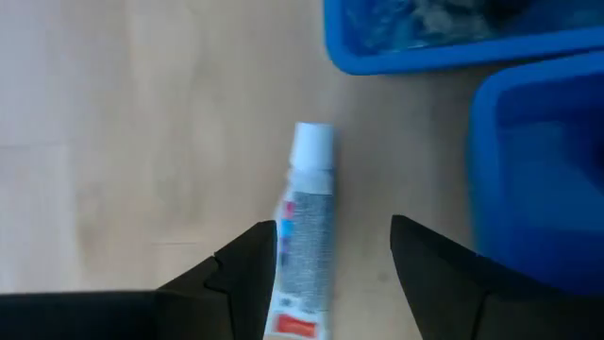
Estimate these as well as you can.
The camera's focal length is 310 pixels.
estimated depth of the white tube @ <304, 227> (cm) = 13.3
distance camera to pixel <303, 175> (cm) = 13.1
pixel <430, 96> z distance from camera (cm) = 12.6
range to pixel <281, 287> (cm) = 13.7
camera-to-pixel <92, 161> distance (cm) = 15.8
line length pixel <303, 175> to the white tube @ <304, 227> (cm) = 2.3
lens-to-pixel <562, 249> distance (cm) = 11.7
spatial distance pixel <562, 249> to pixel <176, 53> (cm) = 18.5
